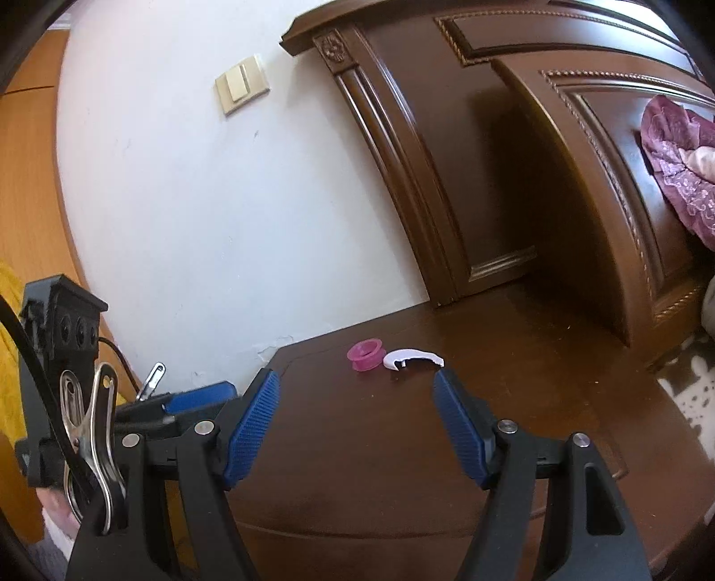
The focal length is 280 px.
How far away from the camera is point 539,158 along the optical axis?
225 millimetres

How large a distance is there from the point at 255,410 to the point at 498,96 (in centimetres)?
40.8

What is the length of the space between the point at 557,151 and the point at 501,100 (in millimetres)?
143

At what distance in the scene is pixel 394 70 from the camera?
0.264m

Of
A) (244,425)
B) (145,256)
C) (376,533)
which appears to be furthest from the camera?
(145,256)

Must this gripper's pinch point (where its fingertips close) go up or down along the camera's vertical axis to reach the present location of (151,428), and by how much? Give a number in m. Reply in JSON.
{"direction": "down", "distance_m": 0.026}

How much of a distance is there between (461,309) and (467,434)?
0.292m

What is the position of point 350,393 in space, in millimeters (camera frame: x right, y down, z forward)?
(-8, 103, 294)

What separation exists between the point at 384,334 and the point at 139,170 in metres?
0.584

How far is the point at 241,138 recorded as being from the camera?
357 millimetres

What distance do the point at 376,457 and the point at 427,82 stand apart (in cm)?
42.1

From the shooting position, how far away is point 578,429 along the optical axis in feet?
0.399

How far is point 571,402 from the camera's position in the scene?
143 millimetres

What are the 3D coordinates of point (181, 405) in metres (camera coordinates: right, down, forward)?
(-0.101, 0.061, 0.127)

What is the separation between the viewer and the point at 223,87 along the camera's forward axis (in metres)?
0.317

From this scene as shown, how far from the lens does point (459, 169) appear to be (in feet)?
1.008

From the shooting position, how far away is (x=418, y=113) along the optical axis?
28.7cm

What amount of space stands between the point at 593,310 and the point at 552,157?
159 mm

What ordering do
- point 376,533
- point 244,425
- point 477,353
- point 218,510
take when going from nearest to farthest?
point 218,510, point 244,425, point 376,533, point 477,353

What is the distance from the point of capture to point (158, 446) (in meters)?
0.062

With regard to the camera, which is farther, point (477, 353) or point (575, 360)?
point (477, 353)

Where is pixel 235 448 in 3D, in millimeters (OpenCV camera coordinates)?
(-35, 42, 66)

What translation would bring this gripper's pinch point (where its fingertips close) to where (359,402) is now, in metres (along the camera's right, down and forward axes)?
(0.001, 0.070, 0.146)

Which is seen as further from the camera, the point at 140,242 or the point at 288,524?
the point at 140,242

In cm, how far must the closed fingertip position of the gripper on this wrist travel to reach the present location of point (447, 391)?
4.8

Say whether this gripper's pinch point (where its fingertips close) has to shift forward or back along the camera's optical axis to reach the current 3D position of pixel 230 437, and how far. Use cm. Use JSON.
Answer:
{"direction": "back", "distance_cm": 6.2}
